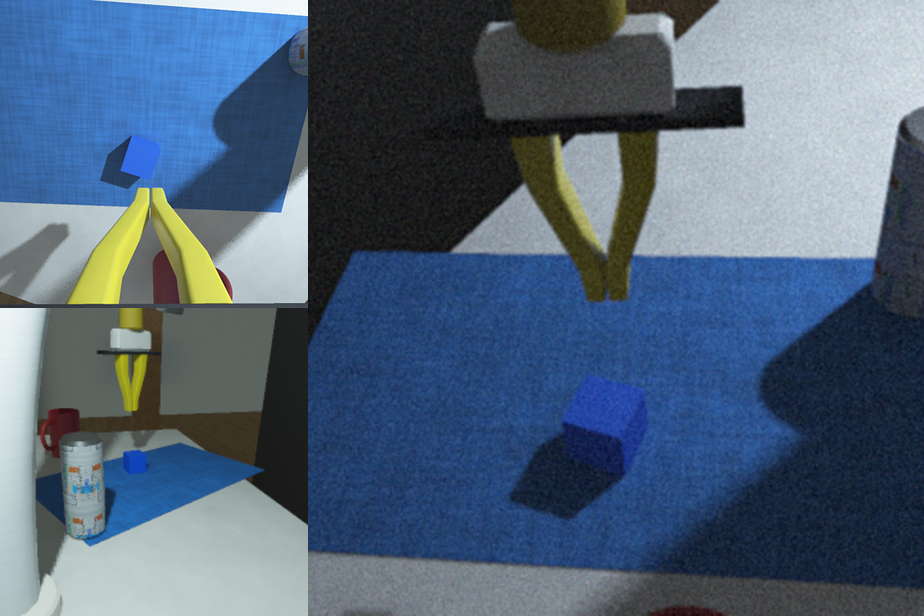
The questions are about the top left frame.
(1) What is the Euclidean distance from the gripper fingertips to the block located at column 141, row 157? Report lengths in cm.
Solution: Around 9.0 centimeters, I'd say.
